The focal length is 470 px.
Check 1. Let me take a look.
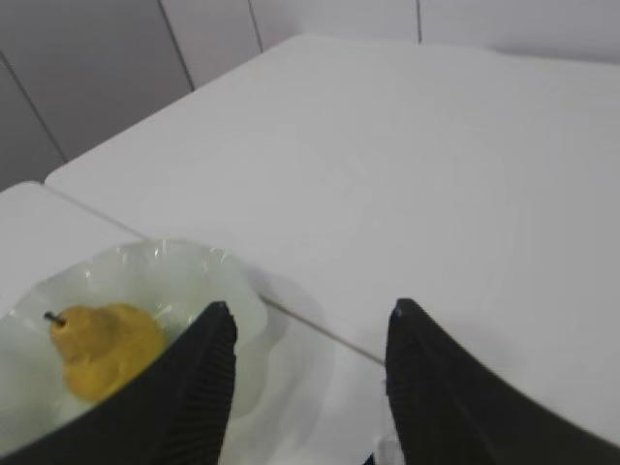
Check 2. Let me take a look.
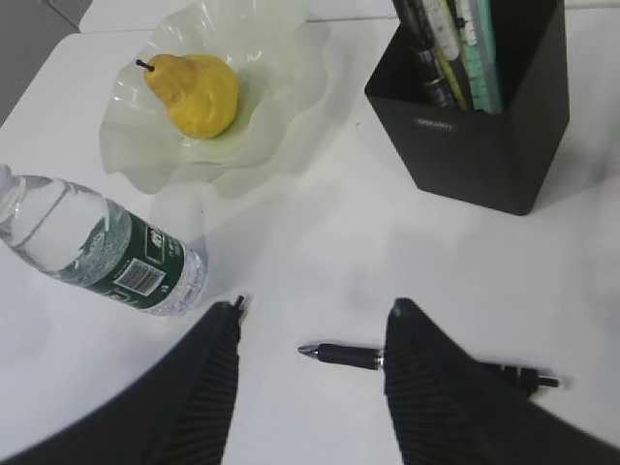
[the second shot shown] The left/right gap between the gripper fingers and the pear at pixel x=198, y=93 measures 8.7 centimetres to the left.
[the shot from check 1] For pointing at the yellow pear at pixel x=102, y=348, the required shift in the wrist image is down.
